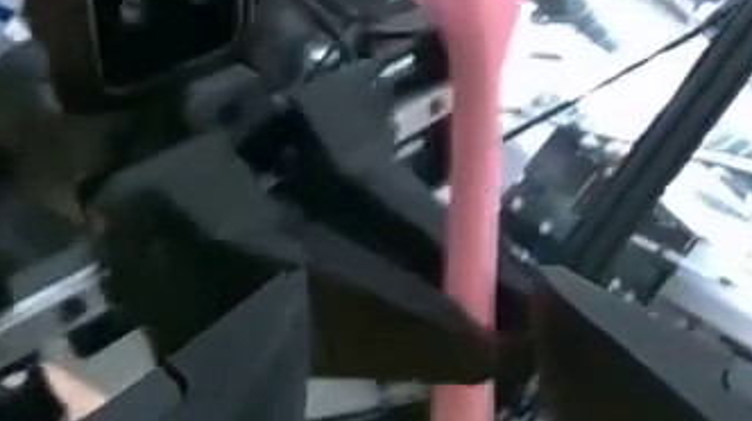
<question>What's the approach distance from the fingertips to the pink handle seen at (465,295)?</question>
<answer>2.2 centimeters</answer>
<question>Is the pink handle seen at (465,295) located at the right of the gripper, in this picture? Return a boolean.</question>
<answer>true</answer>
